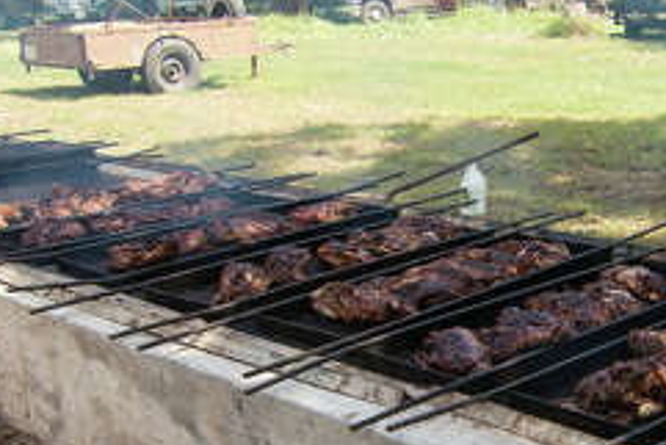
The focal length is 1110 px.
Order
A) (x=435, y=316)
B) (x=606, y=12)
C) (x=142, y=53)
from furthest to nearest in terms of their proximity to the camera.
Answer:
1. (x=606, y=12)
2. (x=142, y=53)
3. (x=435, y=316)

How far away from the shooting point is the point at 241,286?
458cm

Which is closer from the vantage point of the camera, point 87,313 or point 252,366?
point 252,366

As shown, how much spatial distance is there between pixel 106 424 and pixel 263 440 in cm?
104

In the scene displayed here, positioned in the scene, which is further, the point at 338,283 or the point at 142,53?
the point at 142,53

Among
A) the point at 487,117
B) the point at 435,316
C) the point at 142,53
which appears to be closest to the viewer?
the point at 435,316

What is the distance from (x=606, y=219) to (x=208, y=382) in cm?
480

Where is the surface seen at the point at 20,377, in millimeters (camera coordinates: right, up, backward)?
(-1329, -680, -5067)

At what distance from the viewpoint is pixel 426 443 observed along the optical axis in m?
3.19

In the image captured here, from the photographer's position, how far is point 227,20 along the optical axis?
1786 cm

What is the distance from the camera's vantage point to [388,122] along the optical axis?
12987 mm

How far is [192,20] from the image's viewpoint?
58.5 ft

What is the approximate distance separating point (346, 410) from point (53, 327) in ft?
5.50

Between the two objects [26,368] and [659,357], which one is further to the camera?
[26,368]

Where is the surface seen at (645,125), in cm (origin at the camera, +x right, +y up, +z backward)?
(344, 109, -1205)

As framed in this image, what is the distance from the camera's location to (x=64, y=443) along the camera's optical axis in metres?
4.87

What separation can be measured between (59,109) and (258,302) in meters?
11.7

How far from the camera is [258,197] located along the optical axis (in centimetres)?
627

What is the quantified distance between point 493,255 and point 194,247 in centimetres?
137

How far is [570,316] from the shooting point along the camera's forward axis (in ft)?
13.0

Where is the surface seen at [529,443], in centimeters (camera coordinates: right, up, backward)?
(56, -64, -315)

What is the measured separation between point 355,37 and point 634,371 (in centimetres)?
2376

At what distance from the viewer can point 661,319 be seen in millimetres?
4054
